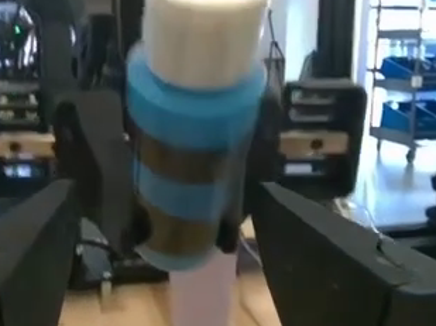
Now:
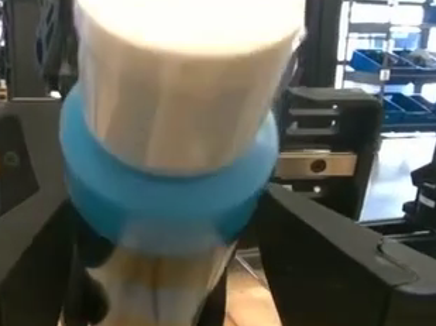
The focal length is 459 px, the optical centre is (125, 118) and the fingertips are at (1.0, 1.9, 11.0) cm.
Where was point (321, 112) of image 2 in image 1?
[318, 101]
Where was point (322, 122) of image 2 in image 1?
[320, 110]
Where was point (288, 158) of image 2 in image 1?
[291, 138]
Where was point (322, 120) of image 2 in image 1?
[320, 108]
